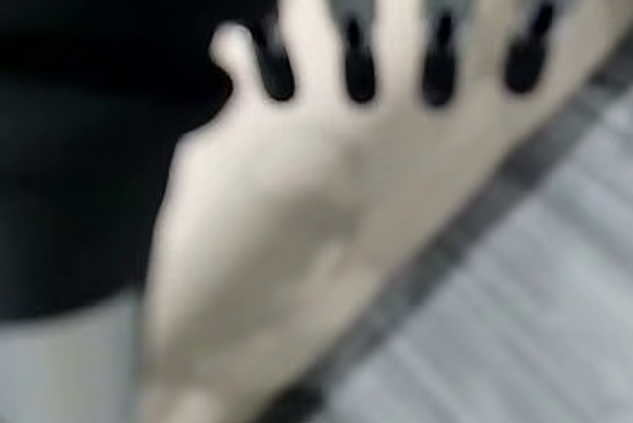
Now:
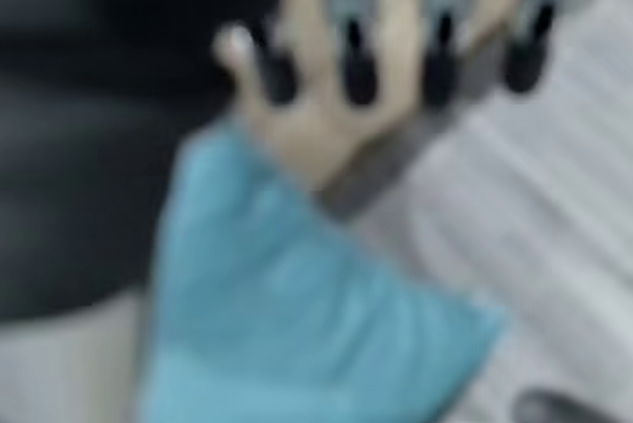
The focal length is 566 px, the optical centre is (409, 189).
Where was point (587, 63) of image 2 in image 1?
[509, 287]
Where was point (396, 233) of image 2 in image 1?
out of view
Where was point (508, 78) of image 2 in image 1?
on the gripper
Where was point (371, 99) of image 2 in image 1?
on the gripper
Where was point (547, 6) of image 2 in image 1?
on the gripper
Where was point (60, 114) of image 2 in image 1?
on the gripper
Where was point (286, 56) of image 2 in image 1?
on the gripper
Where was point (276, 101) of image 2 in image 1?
on the gripper
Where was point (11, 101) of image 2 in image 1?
on the gripper
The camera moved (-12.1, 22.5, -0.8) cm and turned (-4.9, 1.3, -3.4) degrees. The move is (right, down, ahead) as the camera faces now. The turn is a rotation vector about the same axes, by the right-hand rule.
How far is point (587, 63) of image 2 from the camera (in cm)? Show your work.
Same point in image 1: (509, 287)
Lens distortion: small
Without the rotation = (509, 287) rotated by (4.9, -1.3, 3.4) degrees = (490, 243)
Disparity in y = 243 − 63 = 180 px
Pixels from centre = 243 − 189 = 54 px
Depth = (focal length × move down − pixels from centre × move ahead) ÷ disparity = (566 × 22.5 − 54 × (-0.8)) ÷ 180 = (12735 − (-43.2)) ÷ 180 = 12778.2 ÷ 180 = 71.0 cm
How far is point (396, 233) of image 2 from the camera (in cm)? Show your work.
Same point in image 1: out of view, so can't triangulate
Depth by eye ≈ 70.7 cm
